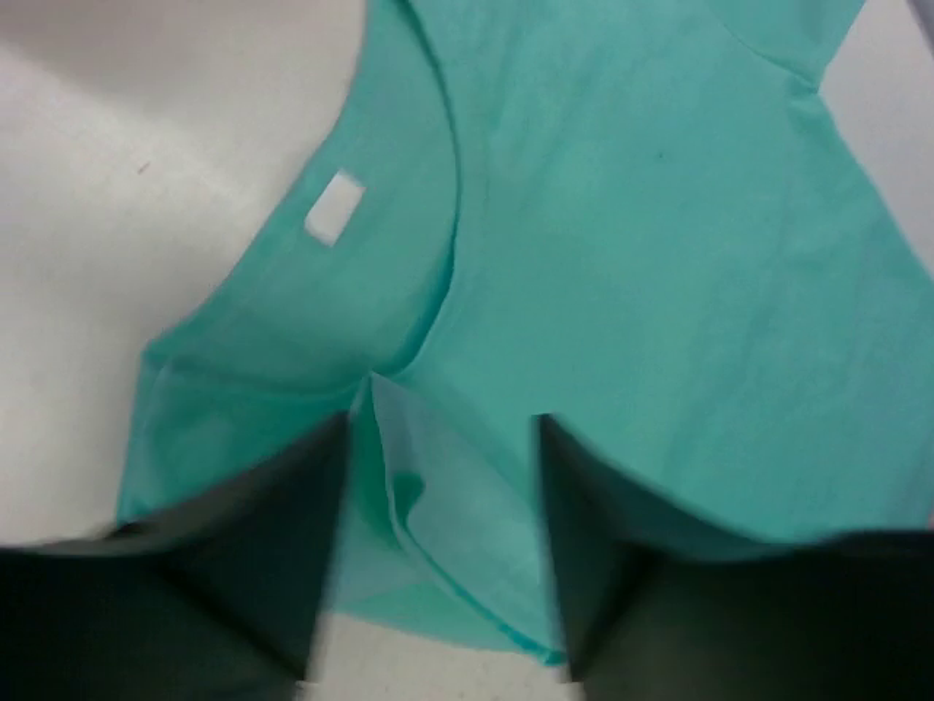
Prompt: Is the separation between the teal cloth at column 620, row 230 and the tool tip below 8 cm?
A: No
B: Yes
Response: A

